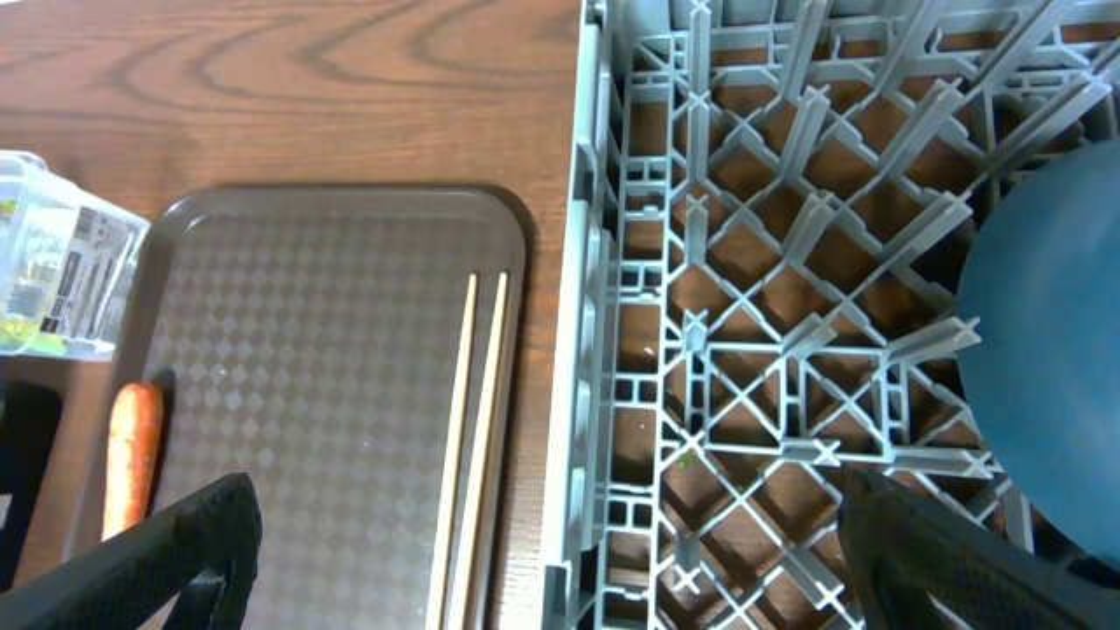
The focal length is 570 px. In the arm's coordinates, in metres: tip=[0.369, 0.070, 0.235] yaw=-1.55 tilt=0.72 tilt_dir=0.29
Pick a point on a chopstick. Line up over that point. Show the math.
Chopstick: pixel (448, 489)
Where the gripper would land: (649, 480)
Gap right in the picture ≈ -0.122 m
Gap up in the picture ≈ -0.007 m
Picture right, in the arm's axes = (cos(yaw), sin(yaw)) = (cos(-1.55), sin(-1.55)) = (0.021, -1.000)
Picture up, in the arm's axes = (-sin(yaw), cos(yaw)) = (1.000, 0.021)
Move = gap right × picture right + gap up × picture up = -0.122 × (0.021, -1.000) + (-0.007) × (1.000, 0.021) = (-0.010, 0.122) m
Goal = tip + move = (0.369, 0.070) + (-0.010, 0.122) = (0.359, 0.192) m
Distance to move = √((-0.010)² + 0.122²) = 0.122 m
Already lined up (within 0.02 m)? 0.122 ≥ 0.02, so no
